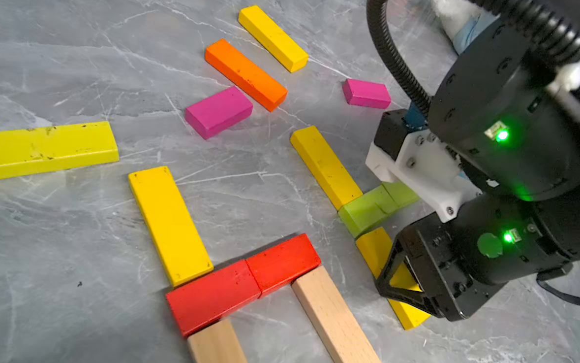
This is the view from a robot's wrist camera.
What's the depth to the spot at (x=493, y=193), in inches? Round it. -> 7 in or so.
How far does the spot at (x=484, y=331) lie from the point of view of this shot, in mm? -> Estimated at 303 mm.
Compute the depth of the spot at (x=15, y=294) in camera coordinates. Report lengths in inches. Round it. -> Estimated at 9 in.
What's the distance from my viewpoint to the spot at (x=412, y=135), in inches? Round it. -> 9 in.
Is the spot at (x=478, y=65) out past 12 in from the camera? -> No
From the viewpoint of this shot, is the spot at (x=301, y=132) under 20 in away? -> Yes
